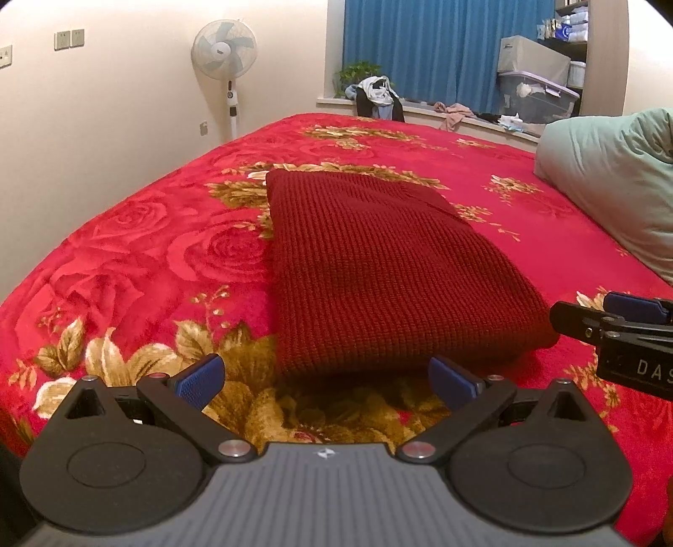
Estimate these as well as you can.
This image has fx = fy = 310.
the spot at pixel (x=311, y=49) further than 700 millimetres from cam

Yes

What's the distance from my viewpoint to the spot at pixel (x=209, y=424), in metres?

0.068

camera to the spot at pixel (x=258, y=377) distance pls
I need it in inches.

9.8

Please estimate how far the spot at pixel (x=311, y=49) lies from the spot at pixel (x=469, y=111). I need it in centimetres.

117.9

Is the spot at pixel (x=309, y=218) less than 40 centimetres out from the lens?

Yes

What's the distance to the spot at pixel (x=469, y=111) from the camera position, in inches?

71.5

